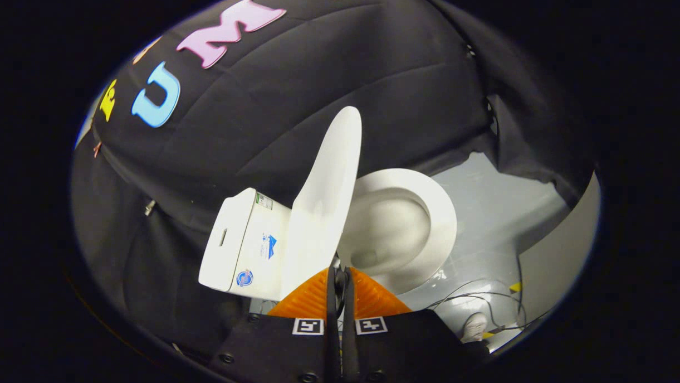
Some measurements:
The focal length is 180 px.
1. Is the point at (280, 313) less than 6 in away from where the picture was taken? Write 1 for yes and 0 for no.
1
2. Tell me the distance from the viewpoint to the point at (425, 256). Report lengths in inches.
Maybe 12.0 in.
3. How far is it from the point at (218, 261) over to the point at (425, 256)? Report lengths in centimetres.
50.1 cm
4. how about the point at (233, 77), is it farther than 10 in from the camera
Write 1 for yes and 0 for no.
1
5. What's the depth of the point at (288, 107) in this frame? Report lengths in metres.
It's 0.551 m away.
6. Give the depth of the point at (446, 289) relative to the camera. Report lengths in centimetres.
About 49.5 cm.
